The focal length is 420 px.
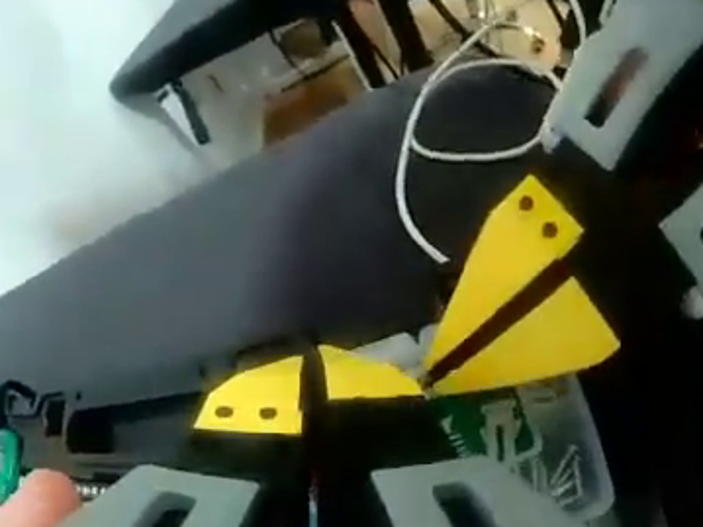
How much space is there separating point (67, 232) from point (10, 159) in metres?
0.178

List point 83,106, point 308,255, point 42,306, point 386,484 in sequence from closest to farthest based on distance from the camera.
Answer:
1. point 386,484
2. point 308,255
3. point 42,306
4. point 83,106

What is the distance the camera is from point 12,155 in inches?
21.14

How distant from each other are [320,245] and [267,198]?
0.229 ft

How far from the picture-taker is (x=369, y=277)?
0.180 metres

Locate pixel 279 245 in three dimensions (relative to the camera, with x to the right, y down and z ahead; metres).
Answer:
(-0.039, -0.009, 0.219)

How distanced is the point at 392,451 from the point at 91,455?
0.174 m

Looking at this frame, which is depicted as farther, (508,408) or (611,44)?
(508,408)

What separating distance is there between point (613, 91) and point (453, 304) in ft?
0.224

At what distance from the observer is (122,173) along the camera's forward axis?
2.750 feet

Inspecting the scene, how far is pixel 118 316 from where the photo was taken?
0.241 metres

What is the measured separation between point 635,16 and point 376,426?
0.380 ft

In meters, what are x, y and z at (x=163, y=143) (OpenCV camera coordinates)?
(-0.518, -0.316, 1.018)

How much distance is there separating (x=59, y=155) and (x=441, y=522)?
88.0 cm

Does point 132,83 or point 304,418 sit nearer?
point 304,418

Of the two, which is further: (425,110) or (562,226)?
(425,110)

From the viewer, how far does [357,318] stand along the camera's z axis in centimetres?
16.6

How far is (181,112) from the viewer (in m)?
1.000

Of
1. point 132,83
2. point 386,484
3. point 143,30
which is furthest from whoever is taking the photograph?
point 143,30

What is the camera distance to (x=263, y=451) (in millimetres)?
71

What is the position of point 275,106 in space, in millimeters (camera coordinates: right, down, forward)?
(-337, -689, 1712)

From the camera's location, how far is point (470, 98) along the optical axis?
8.85 inches

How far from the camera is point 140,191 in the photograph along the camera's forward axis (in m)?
0.884
